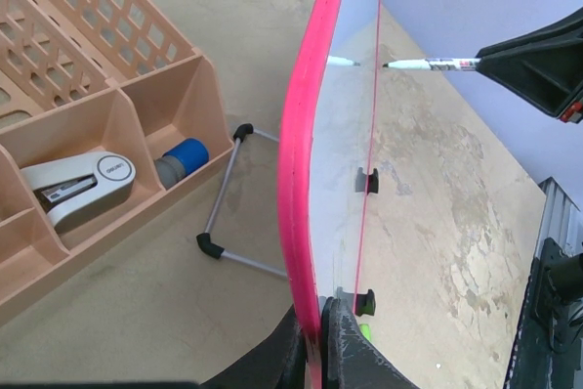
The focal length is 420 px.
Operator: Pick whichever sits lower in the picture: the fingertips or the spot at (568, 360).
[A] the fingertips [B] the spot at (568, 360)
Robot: [B]
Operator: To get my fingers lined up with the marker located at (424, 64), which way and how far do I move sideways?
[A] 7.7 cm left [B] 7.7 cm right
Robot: [B]
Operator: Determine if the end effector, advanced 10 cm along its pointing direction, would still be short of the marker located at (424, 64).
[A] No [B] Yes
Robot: [B]
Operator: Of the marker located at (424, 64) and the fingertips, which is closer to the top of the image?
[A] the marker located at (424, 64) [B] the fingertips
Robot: [A]
